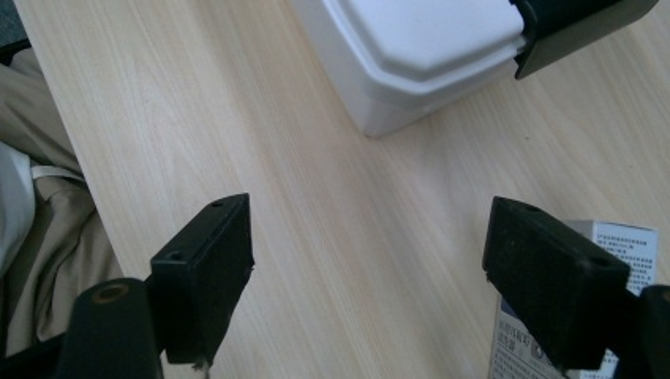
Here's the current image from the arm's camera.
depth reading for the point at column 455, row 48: 12 centimeters.
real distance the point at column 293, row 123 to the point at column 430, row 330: 19 centimeters.
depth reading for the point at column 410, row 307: 25 centimeters.
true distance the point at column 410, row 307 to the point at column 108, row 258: 29 centimeters.
